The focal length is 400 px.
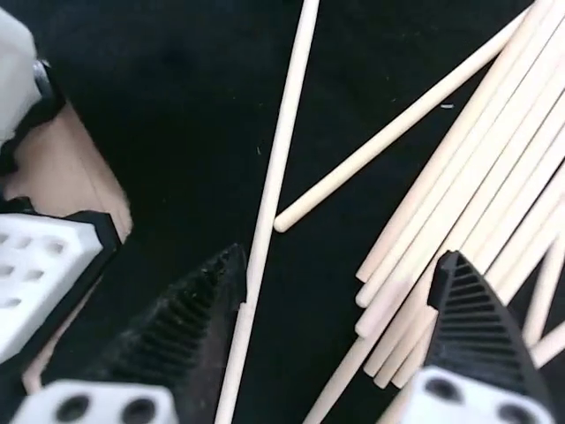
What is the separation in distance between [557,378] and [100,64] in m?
0.197

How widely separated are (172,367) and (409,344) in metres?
0.091

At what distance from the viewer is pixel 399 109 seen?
140mm

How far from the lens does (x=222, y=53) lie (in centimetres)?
14.2

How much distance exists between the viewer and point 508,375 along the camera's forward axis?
0.254 feet

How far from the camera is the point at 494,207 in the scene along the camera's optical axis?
0.461 ft

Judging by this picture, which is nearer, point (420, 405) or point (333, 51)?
point (420, 405)

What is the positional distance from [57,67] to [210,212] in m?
0.075

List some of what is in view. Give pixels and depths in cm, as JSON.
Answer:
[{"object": "brown board", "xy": [63, 177], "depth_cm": 14.4}]

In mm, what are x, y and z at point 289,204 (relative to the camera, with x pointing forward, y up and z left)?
(141, 1, -4)

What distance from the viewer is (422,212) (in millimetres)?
140

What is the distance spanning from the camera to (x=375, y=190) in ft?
0.464

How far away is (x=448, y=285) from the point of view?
107 mm

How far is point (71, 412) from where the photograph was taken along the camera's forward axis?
7.1cm

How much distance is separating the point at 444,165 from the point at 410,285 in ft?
0.144

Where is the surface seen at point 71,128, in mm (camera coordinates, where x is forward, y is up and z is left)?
(143, 28, 73)
